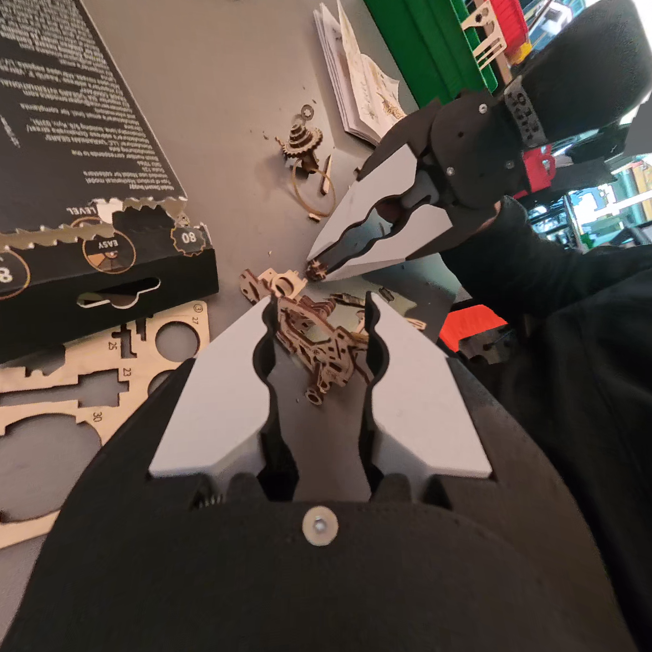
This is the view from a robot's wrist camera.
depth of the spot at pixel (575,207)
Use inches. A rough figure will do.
183 inches

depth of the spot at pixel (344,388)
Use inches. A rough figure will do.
9 inches

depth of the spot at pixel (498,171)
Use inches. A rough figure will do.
8 inches

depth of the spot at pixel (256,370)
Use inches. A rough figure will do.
3 inches

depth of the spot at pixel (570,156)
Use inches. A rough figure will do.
89 inches

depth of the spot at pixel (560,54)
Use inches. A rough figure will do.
5 inches

